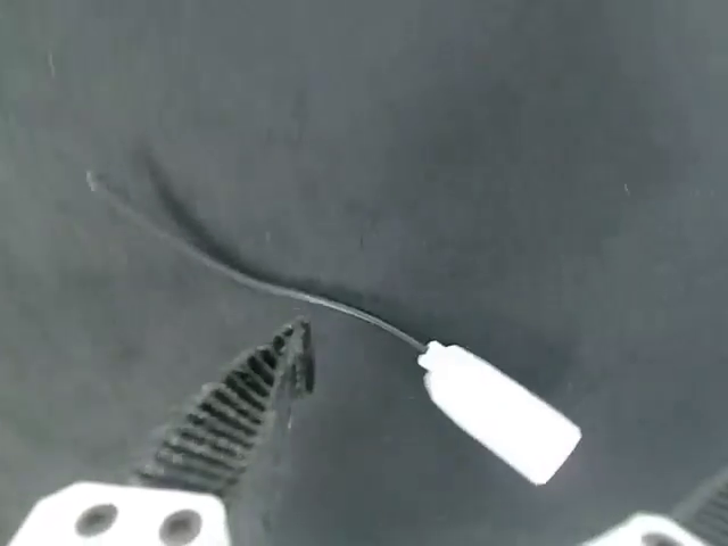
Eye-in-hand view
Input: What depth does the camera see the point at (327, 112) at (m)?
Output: about 0.17 m
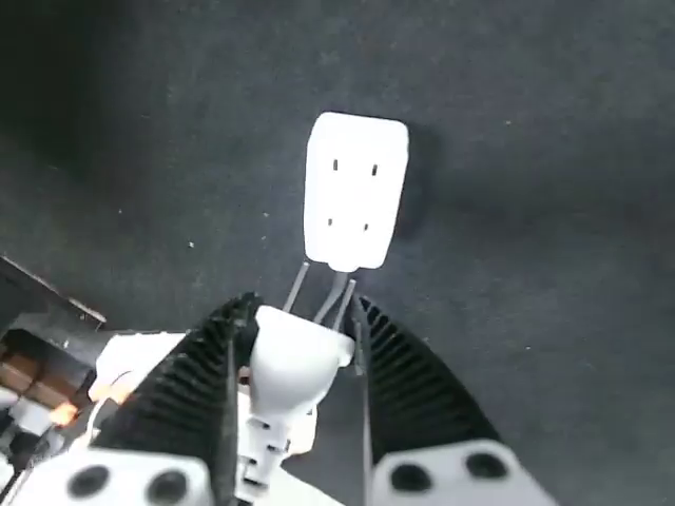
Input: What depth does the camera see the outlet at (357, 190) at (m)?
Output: about 0.15 m
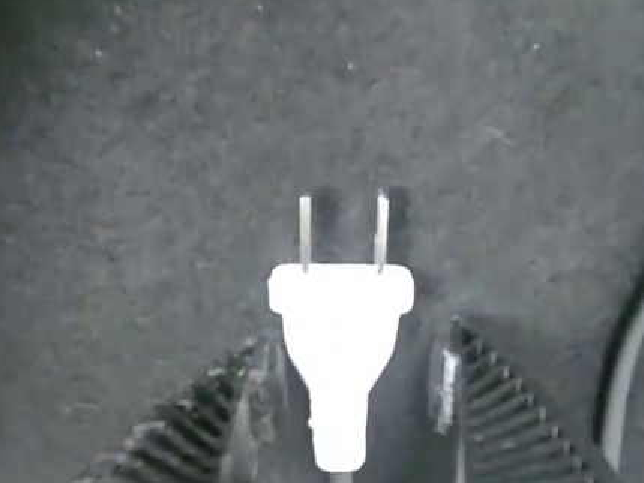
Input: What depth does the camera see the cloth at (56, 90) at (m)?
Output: about 0.12 m
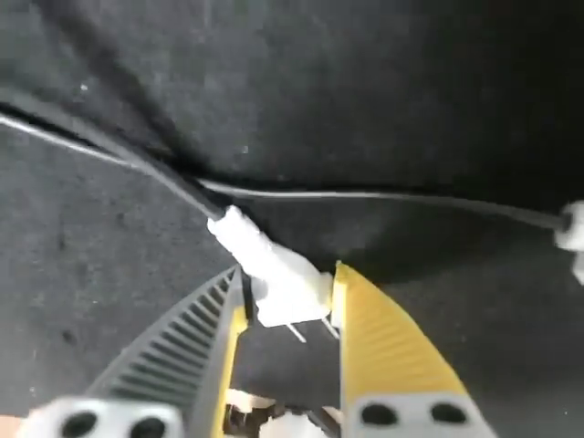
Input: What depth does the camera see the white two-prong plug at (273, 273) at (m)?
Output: about 0.11 m
